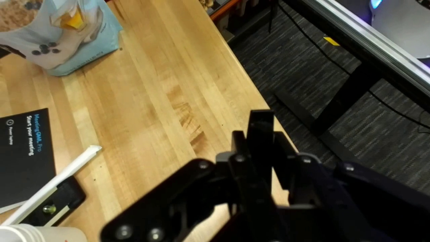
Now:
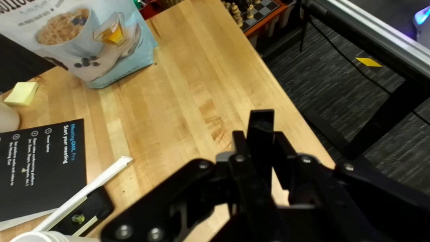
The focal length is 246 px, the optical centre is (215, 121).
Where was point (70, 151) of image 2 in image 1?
[36, 142]
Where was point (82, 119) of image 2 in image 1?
[46, 109]
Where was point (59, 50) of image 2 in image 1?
[13, 37]
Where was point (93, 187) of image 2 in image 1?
[63, 177]
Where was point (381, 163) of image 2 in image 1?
[344, 137]
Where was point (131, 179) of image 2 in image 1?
[101, 168]
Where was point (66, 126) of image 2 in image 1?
[29, 117]
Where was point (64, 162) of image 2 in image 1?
[30, 153]
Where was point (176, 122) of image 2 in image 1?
[145, 109]
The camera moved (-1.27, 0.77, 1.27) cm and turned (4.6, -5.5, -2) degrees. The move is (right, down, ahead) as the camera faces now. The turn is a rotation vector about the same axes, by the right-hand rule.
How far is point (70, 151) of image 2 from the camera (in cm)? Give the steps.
Same point in image 1: (36, 142)
Lens distortion: small
Corrected for the turn = (36, 142) rotated by (-4.6, 5.5, 2) degrees = (68, 155)
Shift in y = 155 - 151 = 4 px, too small to triangulate
Depth by eye ≈ 42.1 cm
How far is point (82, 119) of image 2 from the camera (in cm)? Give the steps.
Same point in image 1: (46, 109)
Lens distortion: small
Corrected for the turn = (46, 109) rotated by (-4.6, 5.5, 2) degrees = (79, 124)
Shift in y = 124 - 119 = 5 px, too small to triangulate
Depth by eye ≈ 45.2 cm
